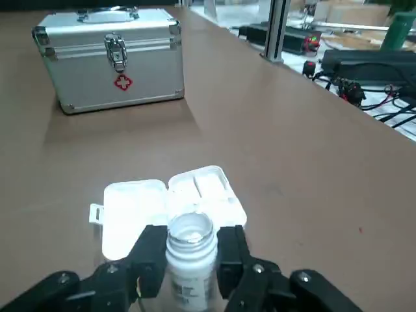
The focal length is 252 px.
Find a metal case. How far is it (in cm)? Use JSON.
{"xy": [84, 64], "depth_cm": 45.0}
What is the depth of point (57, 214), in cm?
30.9
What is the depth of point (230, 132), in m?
0.458
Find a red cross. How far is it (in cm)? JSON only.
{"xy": [122, 81], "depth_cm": 49.1}
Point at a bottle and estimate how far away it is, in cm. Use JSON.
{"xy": [190, 269], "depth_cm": 11.8}
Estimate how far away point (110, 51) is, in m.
0.447
